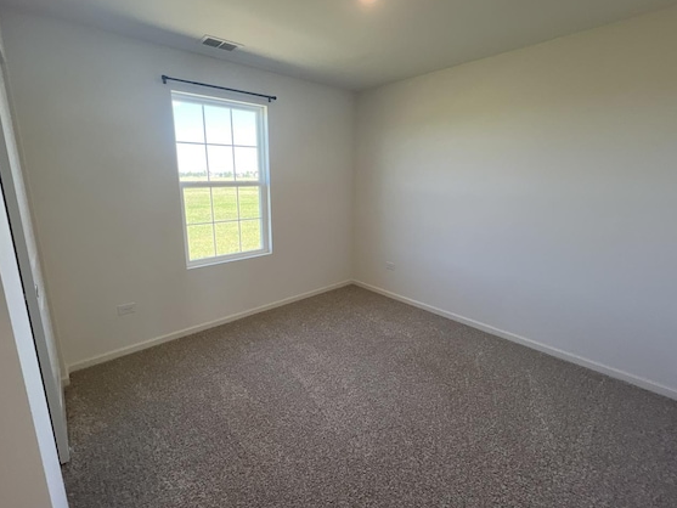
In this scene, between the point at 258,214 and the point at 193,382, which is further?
the point at 258,214

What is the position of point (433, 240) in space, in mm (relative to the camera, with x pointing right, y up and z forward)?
(1005, 159, 3457)

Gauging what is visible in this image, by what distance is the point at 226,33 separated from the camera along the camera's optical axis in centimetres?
219

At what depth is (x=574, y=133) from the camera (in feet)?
7.93

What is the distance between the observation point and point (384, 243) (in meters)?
3.92

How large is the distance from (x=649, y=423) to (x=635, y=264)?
101cm

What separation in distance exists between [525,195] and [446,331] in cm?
141

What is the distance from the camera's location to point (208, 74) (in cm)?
265

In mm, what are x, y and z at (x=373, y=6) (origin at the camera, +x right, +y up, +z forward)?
(207, 1490, 1866)

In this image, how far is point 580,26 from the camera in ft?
7.13

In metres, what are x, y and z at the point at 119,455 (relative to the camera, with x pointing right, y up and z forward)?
(-1.17, -1.07, 1.70)

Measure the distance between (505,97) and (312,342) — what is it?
2.69 m

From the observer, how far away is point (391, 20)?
204 cm

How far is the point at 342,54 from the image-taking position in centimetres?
260

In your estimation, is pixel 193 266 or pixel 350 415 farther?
pixel 193 266

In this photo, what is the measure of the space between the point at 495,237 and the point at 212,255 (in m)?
2.68

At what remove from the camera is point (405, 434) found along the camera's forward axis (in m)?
1.90

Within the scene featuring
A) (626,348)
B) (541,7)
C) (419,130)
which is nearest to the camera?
(541,7)

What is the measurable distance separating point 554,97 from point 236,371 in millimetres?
3210

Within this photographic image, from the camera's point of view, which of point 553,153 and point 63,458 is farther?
point 553,153

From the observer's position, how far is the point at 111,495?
4.89 feet

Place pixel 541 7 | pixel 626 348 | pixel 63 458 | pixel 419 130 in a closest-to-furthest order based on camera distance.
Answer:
pixel 63 458 → pixel 541 7 → pixel 626 348 → pixel 419 130

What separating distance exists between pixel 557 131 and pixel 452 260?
141 centimetres
